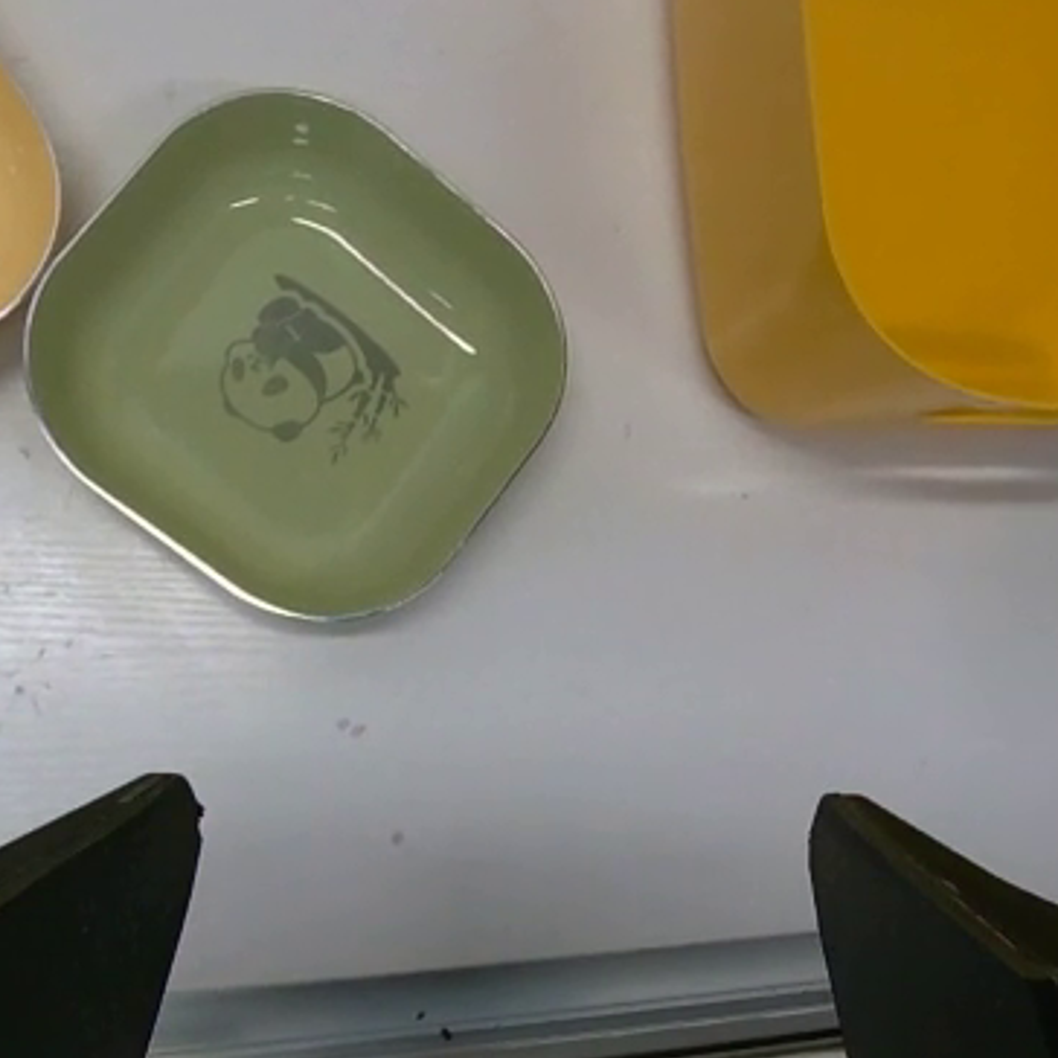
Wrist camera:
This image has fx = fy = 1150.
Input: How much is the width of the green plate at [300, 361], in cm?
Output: 14.2 centimeters
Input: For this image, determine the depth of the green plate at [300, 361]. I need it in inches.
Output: 14.7 inches
